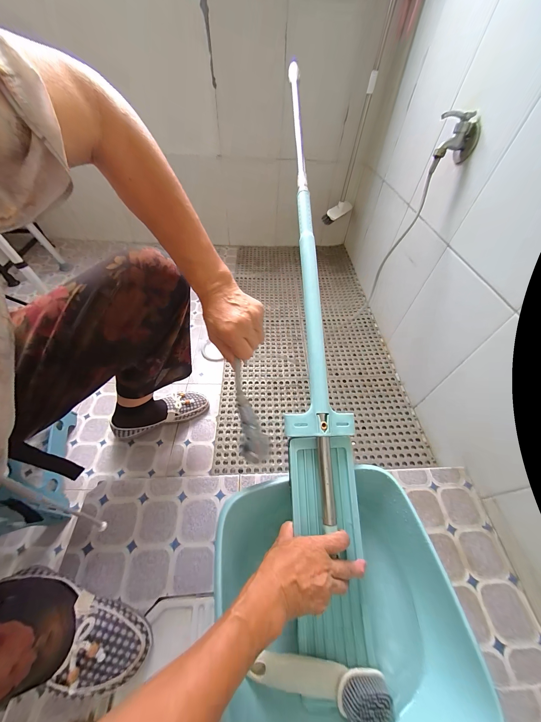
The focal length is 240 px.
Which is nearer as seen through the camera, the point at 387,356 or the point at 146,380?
the point at 146,380

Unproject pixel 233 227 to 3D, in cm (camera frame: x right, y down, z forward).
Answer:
(-21.5, -76.8, 137.2)

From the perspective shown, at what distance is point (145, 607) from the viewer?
383 millimetres

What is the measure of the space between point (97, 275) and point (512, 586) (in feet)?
2.81

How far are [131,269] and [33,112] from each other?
17.3 centimetres

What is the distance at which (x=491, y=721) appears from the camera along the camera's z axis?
26.2 centimetres

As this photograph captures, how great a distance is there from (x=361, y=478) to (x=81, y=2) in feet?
5.73

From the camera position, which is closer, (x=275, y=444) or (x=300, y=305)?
(x=275, y=444)

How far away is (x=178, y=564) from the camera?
417 millimetres

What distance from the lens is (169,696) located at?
20.5 cm

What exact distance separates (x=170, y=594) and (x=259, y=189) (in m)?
1.44

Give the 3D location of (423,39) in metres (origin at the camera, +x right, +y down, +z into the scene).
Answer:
(0.433, -0.909, 0.677)

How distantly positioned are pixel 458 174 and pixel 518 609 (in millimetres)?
880

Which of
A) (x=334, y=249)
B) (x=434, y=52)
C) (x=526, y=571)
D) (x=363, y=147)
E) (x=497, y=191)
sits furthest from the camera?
(x=334, y=249)

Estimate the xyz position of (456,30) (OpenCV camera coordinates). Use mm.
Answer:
(459, -814, 590)

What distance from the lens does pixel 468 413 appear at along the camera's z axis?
0.62 m

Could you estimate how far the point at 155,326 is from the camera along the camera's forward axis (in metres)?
0.39

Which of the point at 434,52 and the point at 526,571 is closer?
the point at 526,571

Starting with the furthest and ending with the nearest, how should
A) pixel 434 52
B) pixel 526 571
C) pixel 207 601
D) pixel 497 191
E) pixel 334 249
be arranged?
1. pixel 334 249
2. pixel 434 52
3. pixel 497 191
4. pixel 526 571
5. pixel 207 601

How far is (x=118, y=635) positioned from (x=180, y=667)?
202mm

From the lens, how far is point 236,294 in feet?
1.13

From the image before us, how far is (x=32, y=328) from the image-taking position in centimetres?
33.1

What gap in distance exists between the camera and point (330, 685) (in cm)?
31.5
